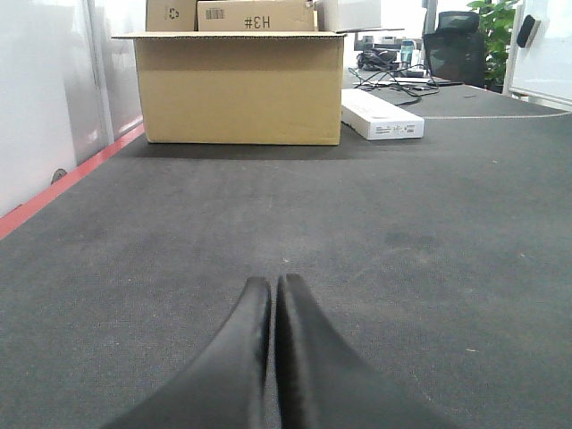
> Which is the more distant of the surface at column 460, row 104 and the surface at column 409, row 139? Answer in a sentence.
The surface at column 460, row 104 is the more distant one.
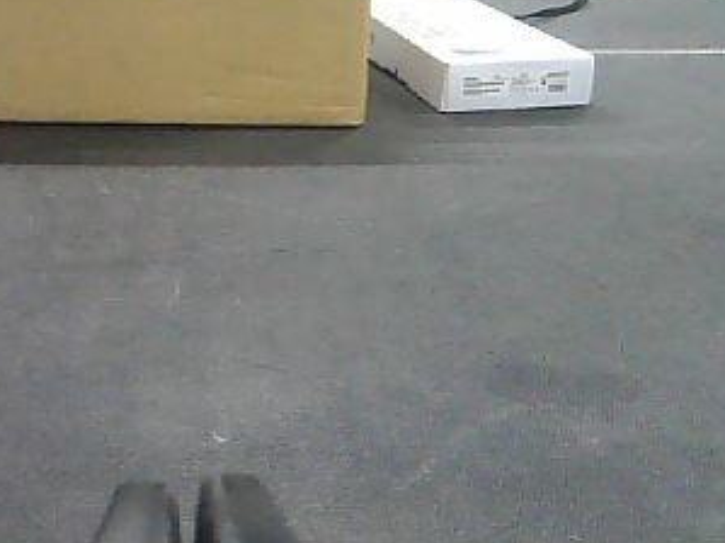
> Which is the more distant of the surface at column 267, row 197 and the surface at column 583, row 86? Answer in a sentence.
The surface at column 583, row 86 is the more distant one.
